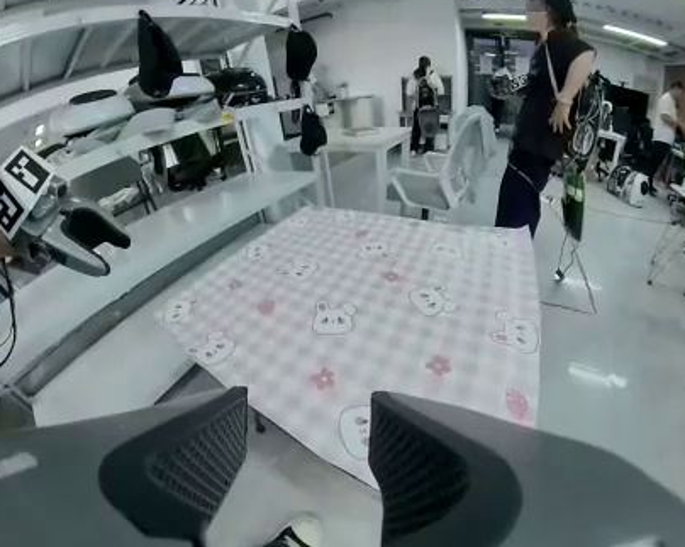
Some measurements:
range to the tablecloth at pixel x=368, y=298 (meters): 0.480
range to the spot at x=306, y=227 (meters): 0.739
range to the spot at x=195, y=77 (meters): 0.752
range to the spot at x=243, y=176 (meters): 1.502
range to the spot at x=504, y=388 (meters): 0.310
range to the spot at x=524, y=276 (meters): 0.479
